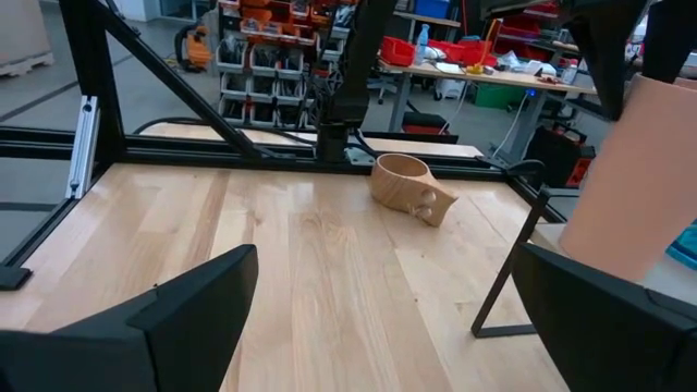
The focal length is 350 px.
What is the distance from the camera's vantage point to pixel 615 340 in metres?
0.069

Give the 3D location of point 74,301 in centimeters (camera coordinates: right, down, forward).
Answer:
(-26.8, 10.1, 33.7)

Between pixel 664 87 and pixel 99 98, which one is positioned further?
pixel 99 98

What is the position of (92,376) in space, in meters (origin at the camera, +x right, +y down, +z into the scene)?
(-0.035, 0.025, 0.048)

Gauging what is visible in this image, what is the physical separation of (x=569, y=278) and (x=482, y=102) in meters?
4.966

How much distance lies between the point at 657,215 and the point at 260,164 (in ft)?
1.731

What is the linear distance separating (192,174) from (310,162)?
19.7 centimetres

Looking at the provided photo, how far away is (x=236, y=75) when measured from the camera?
2085 mm

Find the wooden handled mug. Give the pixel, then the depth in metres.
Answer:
(412, 186), 0.529 metres

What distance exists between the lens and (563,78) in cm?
255.7

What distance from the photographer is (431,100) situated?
447.4cm

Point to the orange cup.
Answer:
[625,179]

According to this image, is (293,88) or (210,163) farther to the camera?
(293,88)

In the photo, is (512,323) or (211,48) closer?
(512,323)

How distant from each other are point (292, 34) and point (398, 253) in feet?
6.431

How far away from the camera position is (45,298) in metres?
0.334

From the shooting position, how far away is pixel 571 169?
2.632m

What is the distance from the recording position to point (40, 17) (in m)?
3.393

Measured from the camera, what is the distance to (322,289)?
0.398 meters
